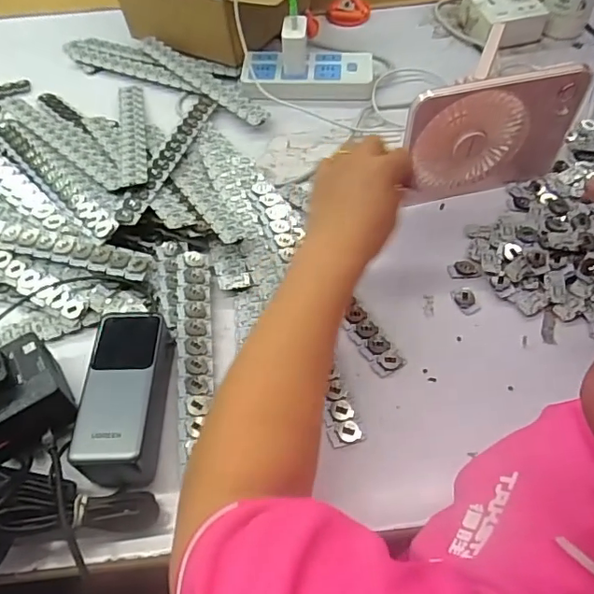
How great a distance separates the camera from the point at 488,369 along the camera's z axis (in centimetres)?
45.7

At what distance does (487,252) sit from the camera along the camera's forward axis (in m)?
0.511

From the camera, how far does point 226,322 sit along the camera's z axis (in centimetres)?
48.5

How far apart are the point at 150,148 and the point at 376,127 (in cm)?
26.9

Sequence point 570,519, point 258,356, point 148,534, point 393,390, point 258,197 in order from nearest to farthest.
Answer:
point 570,519
point 258,356
point 148,534
point 393,390
point 258,197

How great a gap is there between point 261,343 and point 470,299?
0.759 feet

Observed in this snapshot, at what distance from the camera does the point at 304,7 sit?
0.728m

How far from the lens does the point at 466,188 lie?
56.5 cm

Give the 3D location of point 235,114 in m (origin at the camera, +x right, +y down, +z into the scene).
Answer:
(-0.075, -0.225, 0.642)

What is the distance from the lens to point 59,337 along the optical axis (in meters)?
0.480

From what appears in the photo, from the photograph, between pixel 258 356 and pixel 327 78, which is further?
pixel 327 78

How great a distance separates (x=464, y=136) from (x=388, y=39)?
30.4cm

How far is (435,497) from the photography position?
392 millimetres

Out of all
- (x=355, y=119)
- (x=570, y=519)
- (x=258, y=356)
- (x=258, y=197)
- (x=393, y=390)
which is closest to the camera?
(x=570, y=519)

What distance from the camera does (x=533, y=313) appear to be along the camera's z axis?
48.0cm

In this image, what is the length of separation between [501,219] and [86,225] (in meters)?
0.414

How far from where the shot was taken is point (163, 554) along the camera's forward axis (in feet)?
1.237

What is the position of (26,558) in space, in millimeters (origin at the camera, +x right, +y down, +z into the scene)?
(-197, 191, 380)

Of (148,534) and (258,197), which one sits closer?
(148,534)

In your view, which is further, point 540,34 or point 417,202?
point 540,34

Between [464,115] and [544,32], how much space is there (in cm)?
32.3

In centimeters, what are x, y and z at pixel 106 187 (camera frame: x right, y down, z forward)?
(-19.4, -11.2, 53.0)

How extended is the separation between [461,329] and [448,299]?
0.110 ft
